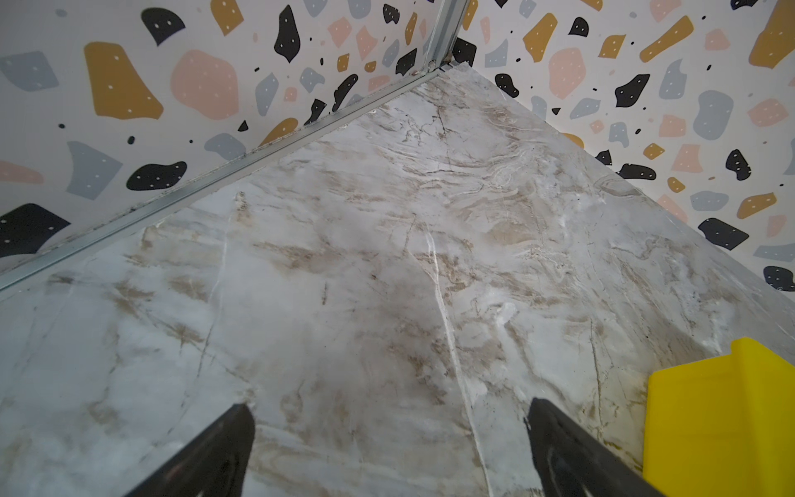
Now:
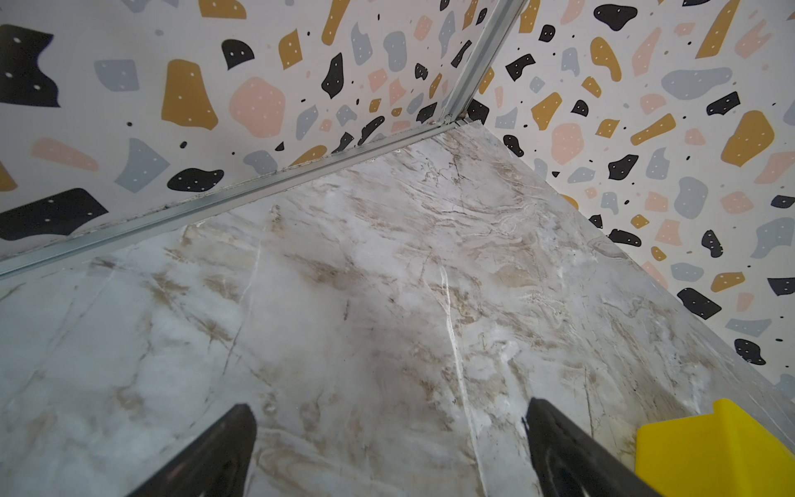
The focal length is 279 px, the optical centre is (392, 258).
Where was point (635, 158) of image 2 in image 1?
[646, 77]
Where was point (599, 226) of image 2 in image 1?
[608, 163]
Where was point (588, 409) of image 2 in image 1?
[594, 363]
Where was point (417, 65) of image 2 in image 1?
[385, 6]
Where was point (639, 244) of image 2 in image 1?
[653, 177]
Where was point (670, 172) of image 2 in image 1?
[688, 87]
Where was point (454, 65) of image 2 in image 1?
[429, 1]
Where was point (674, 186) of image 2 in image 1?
[693, 104]
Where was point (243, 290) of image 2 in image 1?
[211, 288]
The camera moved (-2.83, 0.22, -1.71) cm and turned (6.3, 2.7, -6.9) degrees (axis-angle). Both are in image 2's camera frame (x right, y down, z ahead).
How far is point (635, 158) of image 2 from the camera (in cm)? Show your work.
Match in image 1: (646, 77)
Lens distortion: small, but non-square pixels can throw off triangulation
Depth by eye ≈ 42.5 cm
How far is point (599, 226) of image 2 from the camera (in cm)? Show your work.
Match in image 1: (608, 163)
Lens distortion: small
Without the rotation = (608, 163) rotated by (-6.3, -2.7, 6.9) degrees = (590, 223)
Disparity in x = 590 - 599 = -9 px, too small to triangulate
Depth by eye ≈ 48.7 cm
